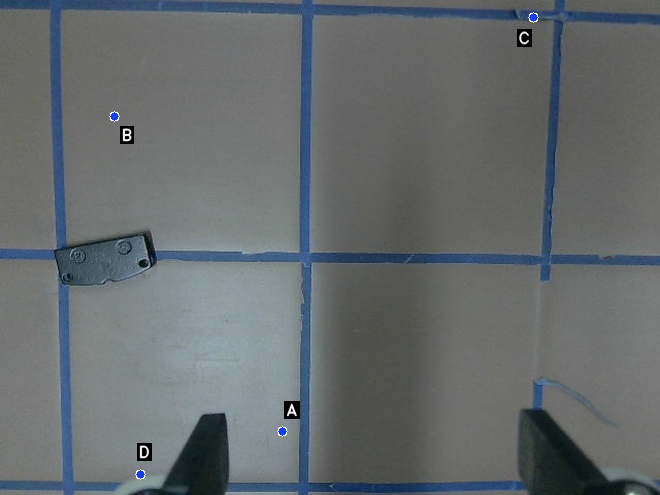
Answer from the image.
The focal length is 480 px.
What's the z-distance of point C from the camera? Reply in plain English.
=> Point C sits about 17.7 inches away.
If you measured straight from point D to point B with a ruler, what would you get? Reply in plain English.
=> Roughly 14.4 inches in a straight line.
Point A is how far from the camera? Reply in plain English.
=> 19.8 inches from the camera.
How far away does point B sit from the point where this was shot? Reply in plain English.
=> Close to 17.8 inches.
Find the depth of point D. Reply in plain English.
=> The camera is 19.8 inches from point D.
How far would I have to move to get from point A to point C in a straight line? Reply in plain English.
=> Around 18.8 inches, point to point.
